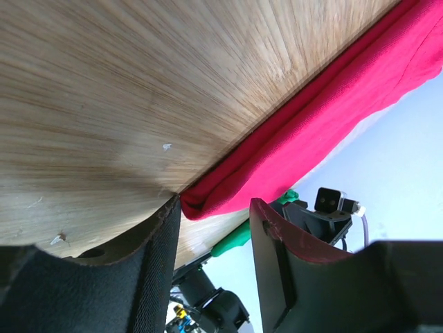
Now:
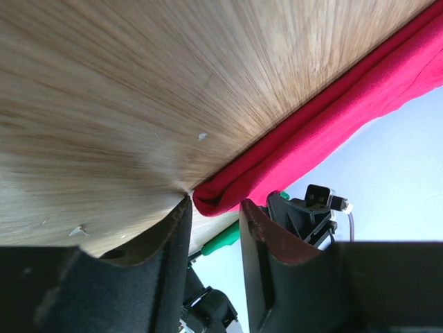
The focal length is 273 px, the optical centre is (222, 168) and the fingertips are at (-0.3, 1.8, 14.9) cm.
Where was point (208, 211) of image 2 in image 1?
[193, 216]
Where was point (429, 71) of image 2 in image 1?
[416, 65]
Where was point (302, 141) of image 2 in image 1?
[287, 138]
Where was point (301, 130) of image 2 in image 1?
[282, 129]
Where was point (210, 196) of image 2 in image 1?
[195, 201]
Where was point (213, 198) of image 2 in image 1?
[198, 203]
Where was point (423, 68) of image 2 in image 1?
[409, 61]
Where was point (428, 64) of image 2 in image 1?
[413, 58]
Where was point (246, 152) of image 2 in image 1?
[227, 157]
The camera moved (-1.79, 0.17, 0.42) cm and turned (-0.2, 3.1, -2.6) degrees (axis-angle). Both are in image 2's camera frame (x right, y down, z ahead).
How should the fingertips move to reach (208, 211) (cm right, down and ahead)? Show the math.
Same point in image 1: (193, 216)
Lens distortion: small
With the camera's turn undone = (193, 216) rotated by (0.2, -3.1, 2.6) degrees = (176, 214)
Shift in x = 176 − 208 = -32 px
Pixels from centre = 176 − 222 = -46 px
Depth = (focal length × move right − pixels from centre × move ahead) ÷ shift = (273 × (-1.79) − (-46) × 0.42) ÷ (-32) = (-488.67 − (-19.32)) ÷ (-32) = -469.35 ÷ (-32) = 14.7 cm
Right of the camera = (x − centre x) × depth ÷ focal length = (208 − 222) × 14.7 ÷ 273 = -0.8 cm
Down from the camera = (y − centre y) × depth ÷ focal length = (211 − 168) × 14.7 ÷ 273 = 2.3 cm
From the fingertips = (right, down, depth) − fingertips = (-0.8, 2.3, 14.7) − (-0.3, 1.8, 14.9) = (-0.5, 0.5, -0.2) cm
Between the fingers? yes
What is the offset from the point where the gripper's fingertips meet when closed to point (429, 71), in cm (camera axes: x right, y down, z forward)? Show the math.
Same point in image 1: (416, 65)
Lens distortion: small
With the camera's turn undone = (416, 65) rotated by (0.2, -3.1, 2.6) degrees = (399, 76)
Shift in x = 399 − 429 = -30 px
Pixels from centre = 399 − 222 = 177 px
Depth = (focal length × move right − pixels from centre × move ahead) ÷ shift = (273 × (-1.79) − 177 × 0.42) ÷ (-30) = (-488.67 − 74.34) ÷ (-30) = -563.01 ÷ (-30) = 18.8 cm
Right of the camera ≈ 14.5 cm
Down from the camera ≈ -6.7 cm
From the fingertips = (right, down, depth) − fingertips = (14.5, -6.7, 18.8) − (-0.3, 1.8, 14.9) = (14.8, -8.5, 3.9) cm
Between the fingers? no
